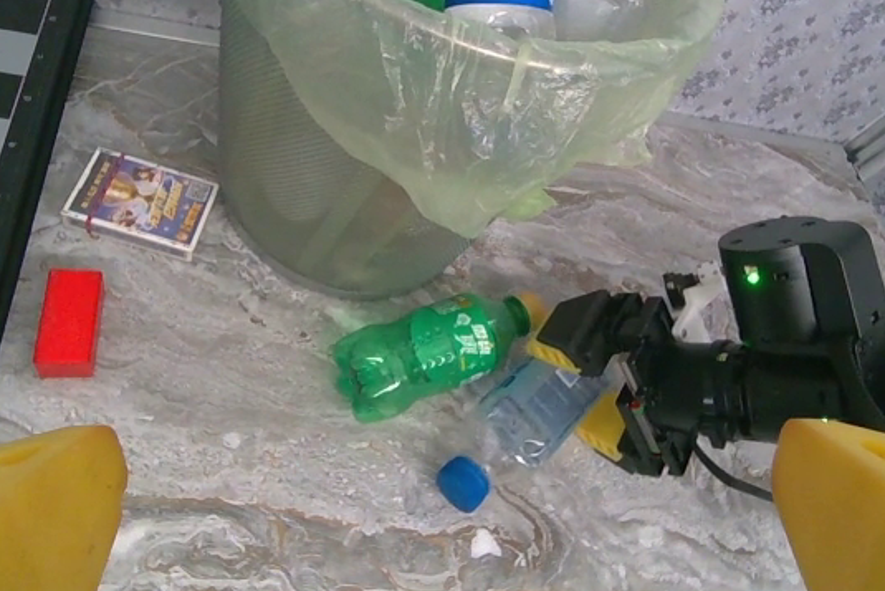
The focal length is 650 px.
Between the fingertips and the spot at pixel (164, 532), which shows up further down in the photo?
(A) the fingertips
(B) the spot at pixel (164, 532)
(B)

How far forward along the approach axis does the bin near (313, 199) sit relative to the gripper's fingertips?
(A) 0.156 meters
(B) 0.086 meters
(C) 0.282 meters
(C)

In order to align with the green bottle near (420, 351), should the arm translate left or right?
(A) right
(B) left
(B)

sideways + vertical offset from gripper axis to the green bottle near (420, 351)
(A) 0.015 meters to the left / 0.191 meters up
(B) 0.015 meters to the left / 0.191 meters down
(B)

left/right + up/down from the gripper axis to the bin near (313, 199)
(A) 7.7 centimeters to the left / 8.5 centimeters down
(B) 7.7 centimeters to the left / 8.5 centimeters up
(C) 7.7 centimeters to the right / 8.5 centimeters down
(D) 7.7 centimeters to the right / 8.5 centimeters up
(A)

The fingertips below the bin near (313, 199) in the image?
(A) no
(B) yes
(B)

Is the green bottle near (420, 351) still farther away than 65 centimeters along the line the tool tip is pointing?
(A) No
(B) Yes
(A)

